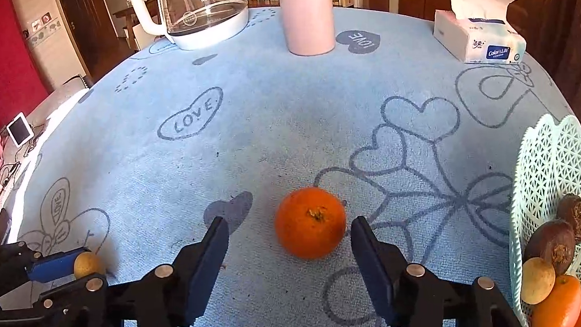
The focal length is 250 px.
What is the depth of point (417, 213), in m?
0.143
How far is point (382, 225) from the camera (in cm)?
14.4
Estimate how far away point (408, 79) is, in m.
0.234
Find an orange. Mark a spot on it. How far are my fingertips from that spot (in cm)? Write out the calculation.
Where the fingertips would meet: pixel (290, 227), depth ≈ 12.9 cm
Orange: pixel (310, 228), depth ≈ 12.1 cm
Ahead = object depth − fingertip depth = 12.1 − 12.9 = -0.8 cm
Right of the fingertips ≈ 1.0 cm
Down from the fingertips ≈ -0.2 cm
Straight-line distance = √(ahead² + right² + down²) = √((-0.8)² + 1.0² + (-0.2)²) = 1.3 cm
